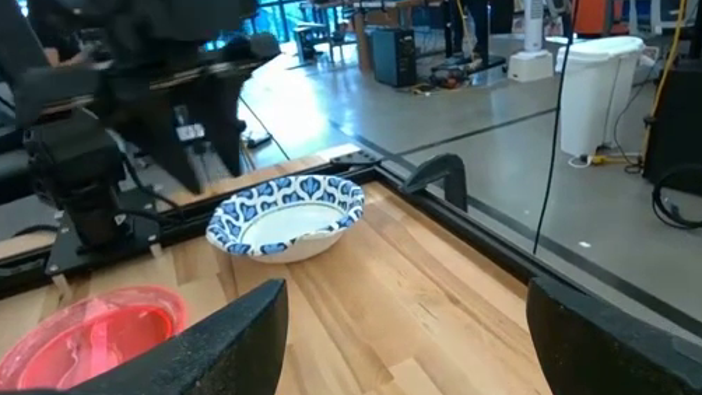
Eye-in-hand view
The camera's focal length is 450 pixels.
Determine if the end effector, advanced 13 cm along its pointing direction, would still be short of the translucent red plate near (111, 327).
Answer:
yes
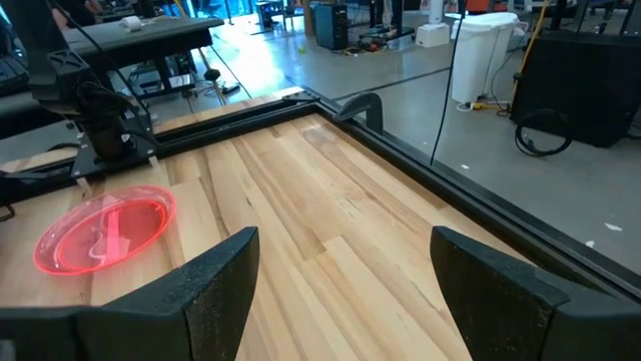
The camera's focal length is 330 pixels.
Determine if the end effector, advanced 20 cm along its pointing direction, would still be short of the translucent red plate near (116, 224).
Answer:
yes
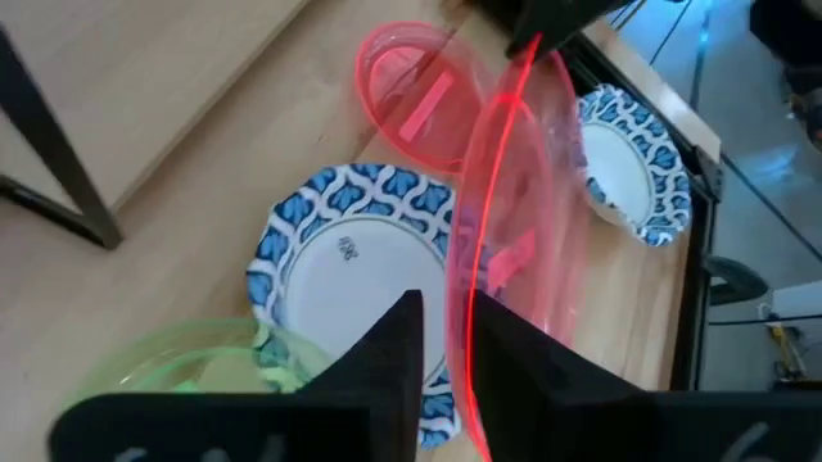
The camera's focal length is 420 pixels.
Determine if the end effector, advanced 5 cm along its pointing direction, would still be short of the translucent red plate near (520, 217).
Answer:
no
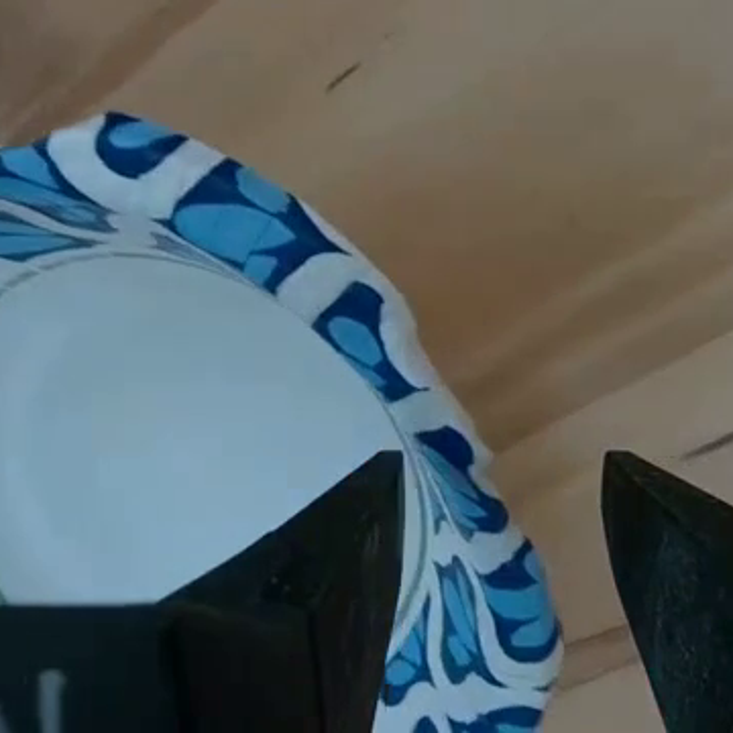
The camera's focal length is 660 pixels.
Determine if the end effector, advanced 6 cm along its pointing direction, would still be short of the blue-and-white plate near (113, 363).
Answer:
no
